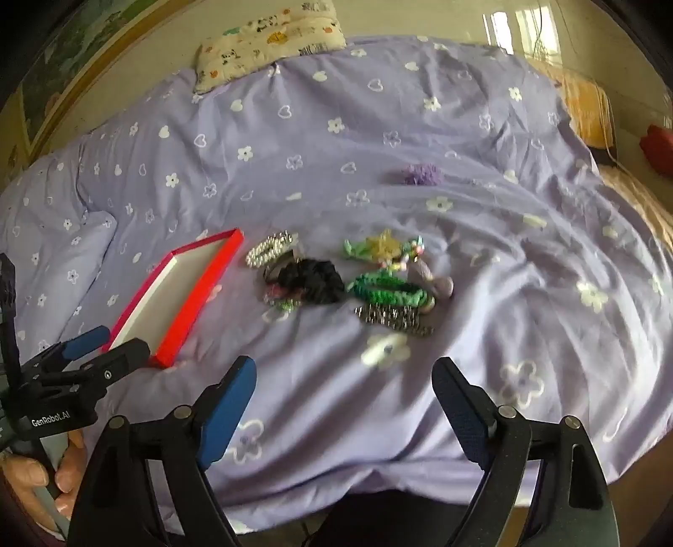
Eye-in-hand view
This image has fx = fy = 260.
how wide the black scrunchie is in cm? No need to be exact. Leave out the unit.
8
